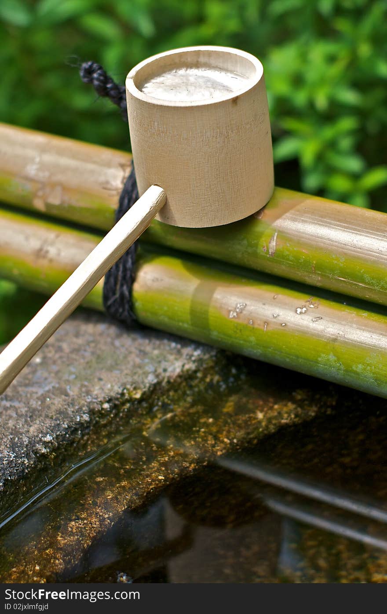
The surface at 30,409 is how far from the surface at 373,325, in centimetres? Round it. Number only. 17
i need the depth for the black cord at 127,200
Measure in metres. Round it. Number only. 0.51
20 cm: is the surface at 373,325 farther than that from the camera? Yep
